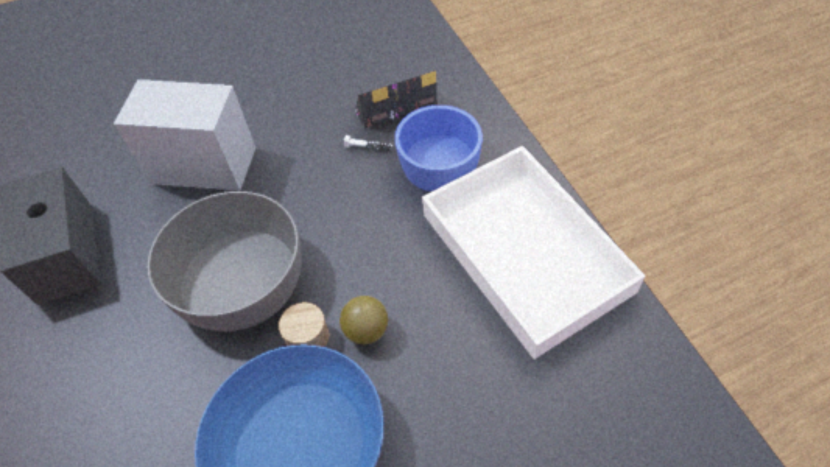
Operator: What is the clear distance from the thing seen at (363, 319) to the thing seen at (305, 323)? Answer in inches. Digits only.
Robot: 0.5
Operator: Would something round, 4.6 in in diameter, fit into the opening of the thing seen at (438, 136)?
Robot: No.
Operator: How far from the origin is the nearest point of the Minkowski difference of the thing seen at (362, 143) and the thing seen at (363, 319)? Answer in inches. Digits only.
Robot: 7.6
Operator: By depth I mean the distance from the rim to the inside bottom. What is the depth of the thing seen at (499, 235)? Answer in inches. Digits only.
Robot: 1.1
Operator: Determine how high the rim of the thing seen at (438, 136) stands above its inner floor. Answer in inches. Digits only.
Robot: 1.5
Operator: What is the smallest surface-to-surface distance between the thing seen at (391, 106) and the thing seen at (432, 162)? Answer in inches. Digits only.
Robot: 1.5
